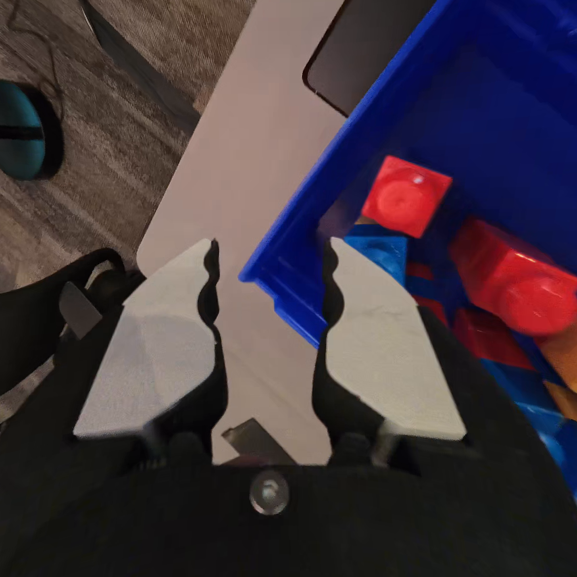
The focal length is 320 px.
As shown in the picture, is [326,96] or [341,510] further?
[326,96]

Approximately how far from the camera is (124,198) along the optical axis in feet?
3.976

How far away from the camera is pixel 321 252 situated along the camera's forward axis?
302mm

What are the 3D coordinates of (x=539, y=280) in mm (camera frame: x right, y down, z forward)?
(104, -4, 140)

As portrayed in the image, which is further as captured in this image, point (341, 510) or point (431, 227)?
point (431, 227)

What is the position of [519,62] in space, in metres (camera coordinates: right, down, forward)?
(0.139, -0.138, 0.193)

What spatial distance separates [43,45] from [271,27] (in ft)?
4.569

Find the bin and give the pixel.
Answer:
(303,230)

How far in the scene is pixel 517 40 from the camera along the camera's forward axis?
6.98 inches

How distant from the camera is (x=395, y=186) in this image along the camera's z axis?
0.144 metres

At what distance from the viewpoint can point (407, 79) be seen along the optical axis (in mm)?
176

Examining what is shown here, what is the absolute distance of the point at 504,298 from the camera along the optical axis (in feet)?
0.481

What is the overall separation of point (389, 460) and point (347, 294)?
1.72 inches

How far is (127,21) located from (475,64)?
122.3 cm

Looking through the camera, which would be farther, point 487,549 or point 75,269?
point 75,269

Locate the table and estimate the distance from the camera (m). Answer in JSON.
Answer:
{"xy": [253, 143], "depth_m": 0.283}

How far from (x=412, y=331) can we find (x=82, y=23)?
58.73 inches

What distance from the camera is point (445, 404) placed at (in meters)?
0.069

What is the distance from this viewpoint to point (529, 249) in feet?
0.613

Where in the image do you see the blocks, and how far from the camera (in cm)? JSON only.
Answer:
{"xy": [509, 283], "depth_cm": 15.5}
